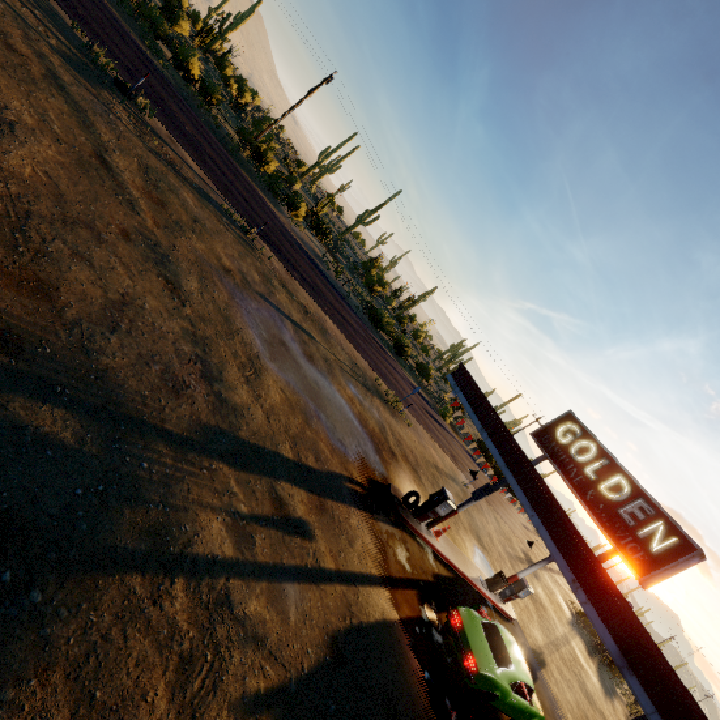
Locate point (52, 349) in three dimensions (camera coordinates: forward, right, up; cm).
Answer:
(638, -456, 15)

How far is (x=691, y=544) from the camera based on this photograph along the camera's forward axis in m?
9.38

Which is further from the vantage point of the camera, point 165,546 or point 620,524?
point 620,524

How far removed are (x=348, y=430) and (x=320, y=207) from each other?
3680cm

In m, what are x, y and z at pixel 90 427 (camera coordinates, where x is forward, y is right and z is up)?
(6.04, -3.81, -0.97)

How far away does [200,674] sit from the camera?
5185mm

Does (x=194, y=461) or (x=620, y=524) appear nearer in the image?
(x=194, y=461)

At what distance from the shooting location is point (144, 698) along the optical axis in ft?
14.8

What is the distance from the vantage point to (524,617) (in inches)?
866

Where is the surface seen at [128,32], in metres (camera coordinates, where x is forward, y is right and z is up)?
(22.56, -11.98, 17.00)

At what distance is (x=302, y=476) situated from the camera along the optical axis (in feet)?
33.8

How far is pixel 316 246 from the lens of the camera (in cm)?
3494

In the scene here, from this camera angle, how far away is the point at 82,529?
5.06m

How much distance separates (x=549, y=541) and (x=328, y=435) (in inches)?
273

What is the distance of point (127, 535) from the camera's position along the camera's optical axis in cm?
549

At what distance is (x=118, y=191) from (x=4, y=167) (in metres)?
3.30

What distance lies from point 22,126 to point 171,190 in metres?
5.23

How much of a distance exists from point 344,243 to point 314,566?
54314 mm

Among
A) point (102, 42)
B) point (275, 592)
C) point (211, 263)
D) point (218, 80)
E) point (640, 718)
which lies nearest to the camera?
point (275, 592)

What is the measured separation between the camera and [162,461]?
6755mm

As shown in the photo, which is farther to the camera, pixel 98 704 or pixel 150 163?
pixel 150 163

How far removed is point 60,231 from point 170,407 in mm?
3985

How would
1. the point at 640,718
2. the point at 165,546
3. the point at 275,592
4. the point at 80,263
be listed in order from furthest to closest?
the point at 640,718 → the point at 80,263 → the point at 275,592 → the point at 165,546
